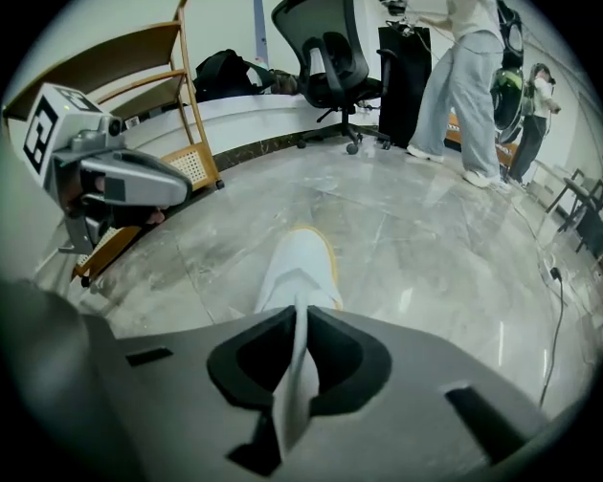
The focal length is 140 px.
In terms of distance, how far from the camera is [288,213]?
1.160 ft

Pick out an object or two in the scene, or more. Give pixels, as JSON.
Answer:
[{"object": "slipper", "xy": [300, 263]}]

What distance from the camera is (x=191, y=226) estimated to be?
1.188ft

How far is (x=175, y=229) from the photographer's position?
1.189 feet

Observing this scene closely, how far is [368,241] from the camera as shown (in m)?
0.27

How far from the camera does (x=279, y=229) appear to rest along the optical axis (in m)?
0.32

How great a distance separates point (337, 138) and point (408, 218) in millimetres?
1375

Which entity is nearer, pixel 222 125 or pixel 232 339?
pixel 232 339

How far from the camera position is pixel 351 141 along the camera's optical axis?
111.5 centimetres

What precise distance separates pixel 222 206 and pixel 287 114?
92.6 centimetres

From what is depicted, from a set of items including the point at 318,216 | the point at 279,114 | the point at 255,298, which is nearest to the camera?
the point at 255,298

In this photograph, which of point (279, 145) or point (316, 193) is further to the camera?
point (279, 145)

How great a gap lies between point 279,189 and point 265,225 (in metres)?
0.18

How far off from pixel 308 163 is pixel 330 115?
1.03m

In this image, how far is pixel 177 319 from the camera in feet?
0.59

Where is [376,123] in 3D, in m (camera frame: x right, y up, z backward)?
(1.425, 2.206, -2.083)

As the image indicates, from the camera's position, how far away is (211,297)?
0.21 metres

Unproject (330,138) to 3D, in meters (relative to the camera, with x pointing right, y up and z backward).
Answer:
(0.297, 1.044, -1.266)
